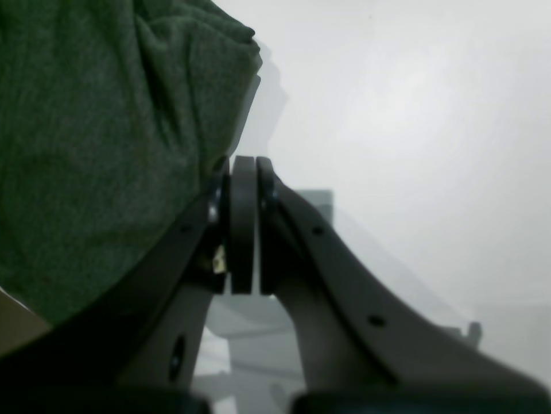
Relative to the camera, the spot at (485,35) sits at a depth of 13.1 cm.
The spot at (165,256) lies at roughly 7.1 cm from the camera.
The camera is separated from the spot at (274,34) by 14.9 cm.
The camera is separated from the spot at (429,148) by 14.2 cm.
